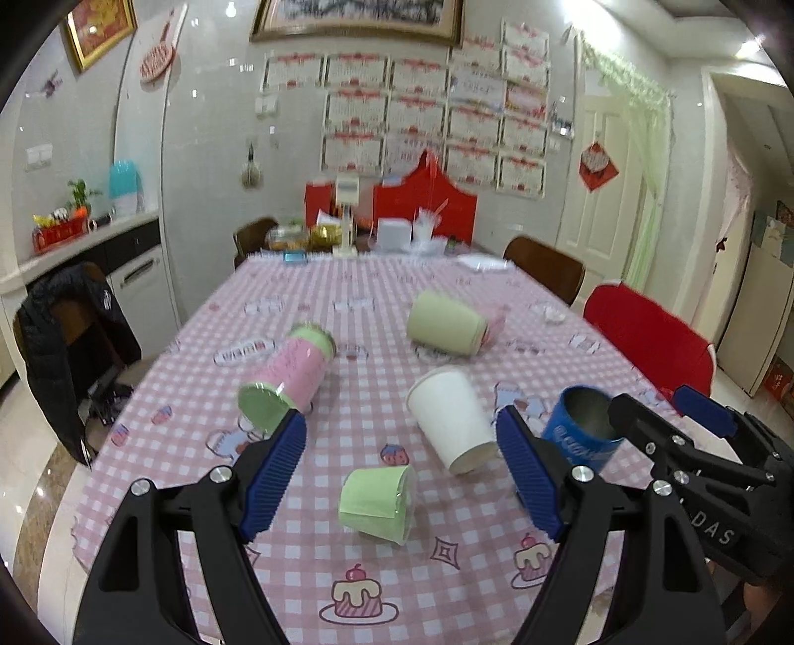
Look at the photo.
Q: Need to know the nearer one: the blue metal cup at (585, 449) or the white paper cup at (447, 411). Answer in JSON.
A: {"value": "blue metal cup"}
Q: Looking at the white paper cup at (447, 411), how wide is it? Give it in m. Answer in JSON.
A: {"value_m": 0.059}
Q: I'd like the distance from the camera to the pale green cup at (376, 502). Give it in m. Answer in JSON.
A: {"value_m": 0.183}
